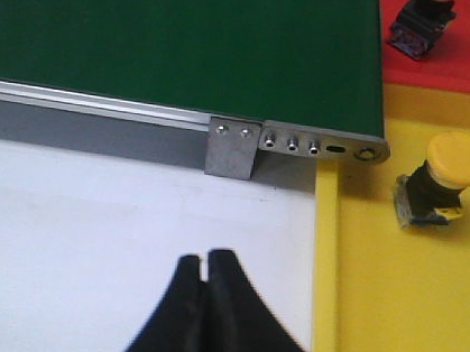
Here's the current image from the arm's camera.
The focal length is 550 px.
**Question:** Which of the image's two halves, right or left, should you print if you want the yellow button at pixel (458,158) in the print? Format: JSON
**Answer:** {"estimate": "right"}

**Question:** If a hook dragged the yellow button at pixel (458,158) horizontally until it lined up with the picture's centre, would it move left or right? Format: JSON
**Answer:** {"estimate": "left"}

